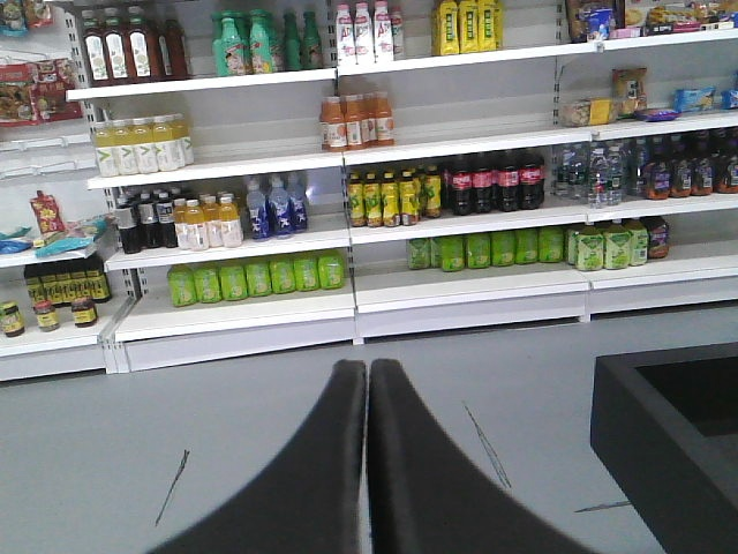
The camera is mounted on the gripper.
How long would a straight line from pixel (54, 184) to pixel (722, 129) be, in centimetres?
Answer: Somewhere around 264.5 cm.
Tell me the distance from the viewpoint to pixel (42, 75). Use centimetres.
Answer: Roughly 212.9 cm.
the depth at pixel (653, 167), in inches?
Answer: The depth is 85.5 in.
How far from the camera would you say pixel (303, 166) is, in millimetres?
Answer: I'd estimate 2053 mm.
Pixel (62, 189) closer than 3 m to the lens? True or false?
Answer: true
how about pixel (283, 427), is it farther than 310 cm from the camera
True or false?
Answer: false
